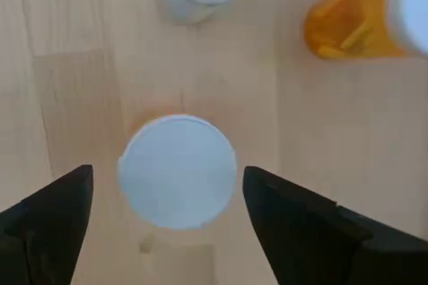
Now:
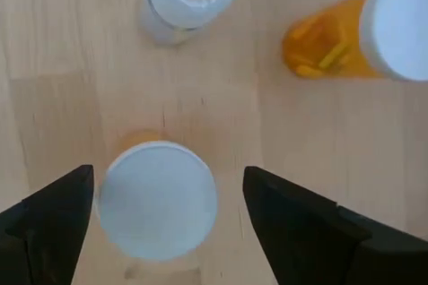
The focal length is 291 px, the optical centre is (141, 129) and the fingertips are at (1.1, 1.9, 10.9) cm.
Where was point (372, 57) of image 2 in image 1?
[399, 36]
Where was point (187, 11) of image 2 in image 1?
out of view
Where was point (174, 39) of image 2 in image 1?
[196, 17]
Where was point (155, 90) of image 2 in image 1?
[175, 68]
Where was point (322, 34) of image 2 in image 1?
[346, 13]
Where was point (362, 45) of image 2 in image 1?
[389, 23]
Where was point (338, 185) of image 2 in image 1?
[354, 175]
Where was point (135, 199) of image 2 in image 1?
[154, 171]
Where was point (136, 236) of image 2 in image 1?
[155, 204]
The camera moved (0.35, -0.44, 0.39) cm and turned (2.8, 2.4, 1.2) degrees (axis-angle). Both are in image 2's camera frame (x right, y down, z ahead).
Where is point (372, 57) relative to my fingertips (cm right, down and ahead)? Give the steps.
Match in image 1: (399, 36)
Lens distortion: small
Corrected for the turn = (399, 36) rotated by (-2.8, -2.4, -1.2) degrees = (373, 49)
Shift in y = 49 − 57 = -8 px, too small to triangulate
Depth by eye ≈ 11.2 cm
Right of the camera = (x − centre x) × depth ÷ focal length = (372 − 141) × 11.2 ÷ 291 = 8.9 cm
Down from the camera = (y − centre y) × depth ÷ focal length = (57 − 129) × 11.2 ÷ 291 = -2.8 cm
Offset = (right, down, depth) − fingertips = (8.9, -2.8, 11.2) − (1.1, 1.9, 10.9) = (7.8, -4.7, 0.3) cm
Would closing now pinch that exact spot? no
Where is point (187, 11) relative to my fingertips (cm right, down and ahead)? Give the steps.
Match in image 1: out of view, so can't triangulate
Depth by eye ≈ 11.1 cm
Right of the camera = (x − centre x) × depth ÷ focal length = (187 − 141) × 11.1 ÷ 291 = 1.8 cm
Down from the camera = (y − centre y) × depth ÷ focal length = (11 − 129) × 11.1 ÷ 291 = -4.5 cm
Offset = (right, down, depth) − fingertips = (1.8, -4.5, 11.1) − (1.1, 1.9, 10.9) = (0.7, -6.4, 0.2) cm
Would closing now pinch that exact spot? no
